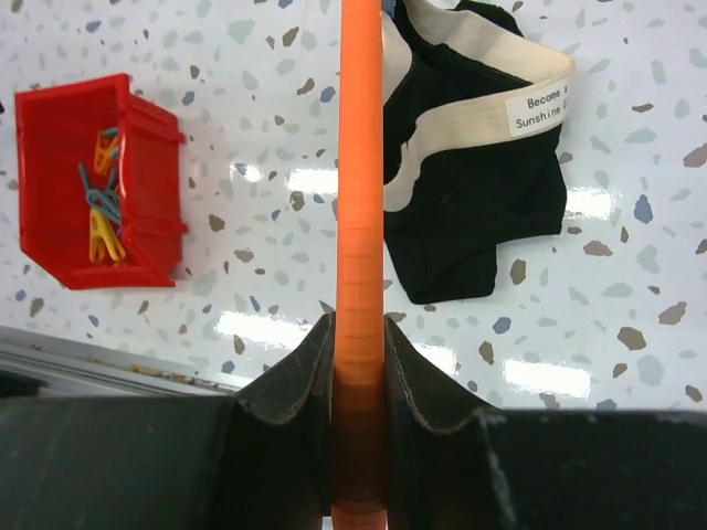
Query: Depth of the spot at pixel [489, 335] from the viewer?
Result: I'd estimate 361 mm.
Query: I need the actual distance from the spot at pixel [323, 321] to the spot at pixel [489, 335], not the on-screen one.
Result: ~260 mm
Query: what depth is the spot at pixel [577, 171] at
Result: I'd say 342 mm.
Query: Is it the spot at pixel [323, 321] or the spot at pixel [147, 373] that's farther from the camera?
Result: Probably the spot at pixel [147, 373].
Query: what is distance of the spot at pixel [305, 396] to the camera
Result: I'd estimate 80 mm.
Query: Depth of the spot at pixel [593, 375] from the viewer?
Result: It's roughly 342 mm from the lens.
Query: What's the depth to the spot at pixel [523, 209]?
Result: Close to 327 mm.
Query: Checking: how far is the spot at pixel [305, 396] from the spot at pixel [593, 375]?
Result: It comes to 331 mm.
